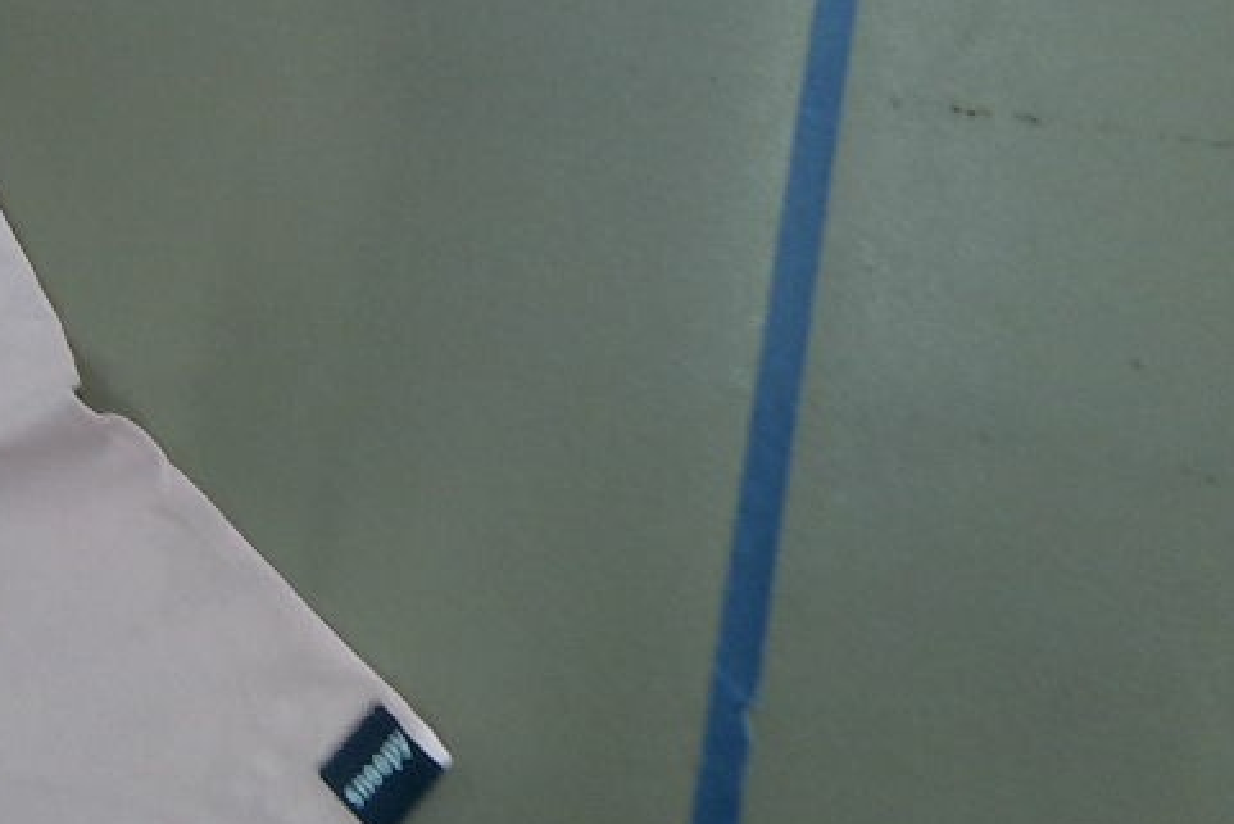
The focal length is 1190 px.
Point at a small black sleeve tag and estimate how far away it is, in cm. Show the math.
Position in the image: (378, 773)
Edge pixels: (347, 742), (414, 802)
Apparent size = √((414 - 347)² + (802 - 742)²) = 90 px
Actual size ≈ 1.9 cm
Depth = focal length × actual size / apparent size = 1190 × 1.9 / 90 = 25.1 cm
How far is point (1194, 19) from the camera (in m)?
0.284
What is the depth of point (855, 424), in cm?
26.2
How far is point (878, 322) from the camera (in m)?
0.269
